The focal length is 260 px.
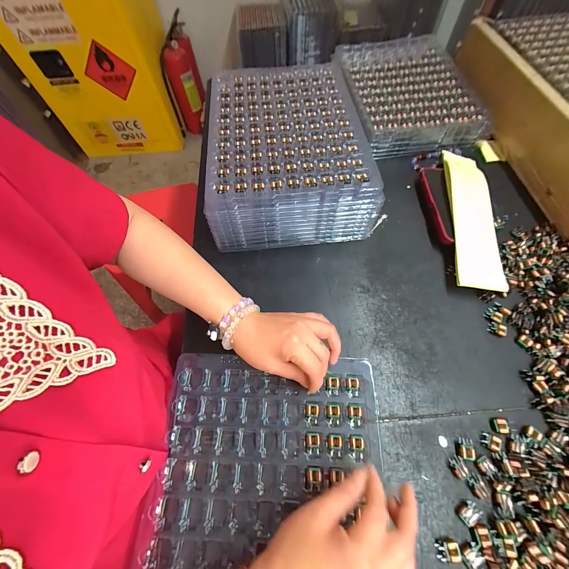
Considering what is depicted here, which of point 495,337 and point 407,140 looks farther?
point 407,140

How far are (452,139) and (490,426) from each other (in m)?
0.48

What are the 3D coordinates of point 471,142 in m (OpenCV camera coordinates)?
(0.359, -0.273, 0.502)

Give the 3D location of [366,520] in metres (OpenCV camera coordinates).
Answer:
(0.063, 0.182, 0.202)

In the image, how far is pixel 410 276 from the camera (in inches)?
15.42

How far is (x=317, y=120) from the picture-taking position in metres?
0.41

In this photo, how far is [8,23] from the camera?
113.5 centimetres

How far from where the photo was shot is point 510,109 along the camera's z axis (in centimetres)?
47.6

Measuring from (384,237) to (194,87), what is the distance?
1762 mm

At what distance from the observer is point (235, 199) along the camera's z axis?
34.4 centimetres

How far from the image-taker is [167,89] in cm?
153.6

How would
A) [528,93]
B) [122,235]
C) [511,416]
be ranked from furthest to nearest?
[528,93] → [511,416] → [122,235]

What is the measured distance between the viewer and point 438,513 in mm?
264

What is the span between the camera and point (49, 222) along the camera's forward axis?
18.9 centimetres

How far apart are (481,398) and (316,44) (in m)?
1.63

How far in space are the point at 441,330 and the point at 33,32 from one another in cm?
197.1

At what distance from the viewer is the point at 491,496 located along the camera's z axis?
267 millimetres

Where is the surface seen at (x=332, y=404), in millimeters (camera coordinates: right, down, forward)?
(56, 140, 304)

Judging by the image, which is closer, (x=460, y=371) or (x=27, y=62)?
(x=460, y=371)

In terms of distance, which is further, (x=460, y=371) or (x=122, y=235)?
(x=460, y=371)

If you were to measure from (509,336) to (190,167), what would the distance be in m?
1.67

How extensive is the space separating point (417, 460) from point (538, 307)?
0.26 meters

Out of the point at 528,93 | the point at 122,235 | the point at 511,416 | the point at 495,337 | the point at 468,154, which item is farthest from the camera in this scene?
the point at 468,154
